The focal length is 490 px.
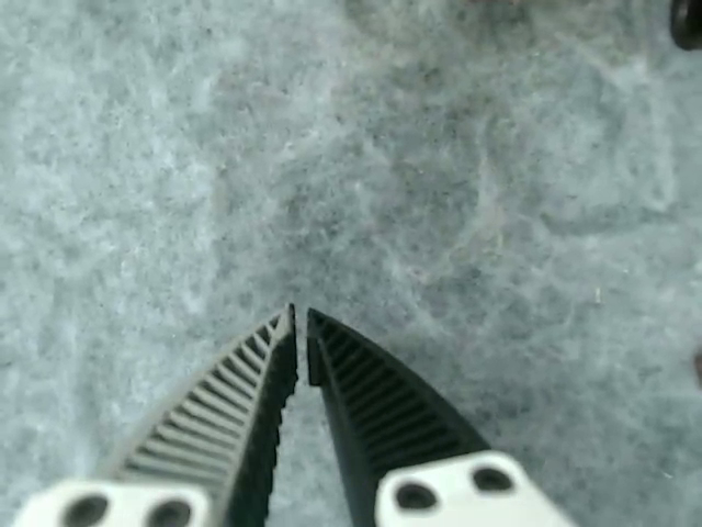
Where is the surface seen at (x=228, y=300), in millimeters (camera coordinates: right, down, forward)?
(-32, 9, 131)

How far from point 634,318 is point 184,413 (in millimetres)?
108

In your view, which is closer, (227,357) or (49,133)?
(227,357)

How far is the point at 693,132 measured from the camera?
0.12 meters

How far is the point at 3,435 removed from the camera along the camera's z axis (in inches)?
5.38

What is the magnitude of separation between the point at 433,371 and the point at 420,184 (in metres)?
0.05

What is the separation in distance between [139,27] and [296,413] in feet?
0.36

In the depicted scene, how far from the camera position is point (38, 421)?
0.14 metres

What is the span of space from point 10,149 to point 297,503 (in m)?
0.12

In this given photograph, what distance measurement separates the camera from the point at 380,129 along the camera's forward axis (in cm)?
12.7

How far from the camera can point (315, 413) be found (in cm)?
13.1

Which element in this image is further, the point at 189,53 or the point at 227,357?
the point at 189,53

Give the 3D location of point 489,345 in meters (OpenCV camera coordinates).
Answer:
(0.036, 0.020, 0.128)

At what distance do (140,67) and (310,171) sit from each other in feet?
0.17

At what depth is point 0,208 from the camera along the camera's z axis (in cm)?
13.5

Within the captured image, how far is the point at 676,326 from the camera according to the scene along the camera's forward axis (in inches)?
4.89

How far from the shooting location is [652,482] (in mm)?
127

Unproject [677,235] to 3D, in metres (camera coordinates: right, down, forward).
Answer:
(0.081, -0.008, 0.123)

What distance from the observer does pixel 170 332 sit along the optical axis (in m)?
0.13
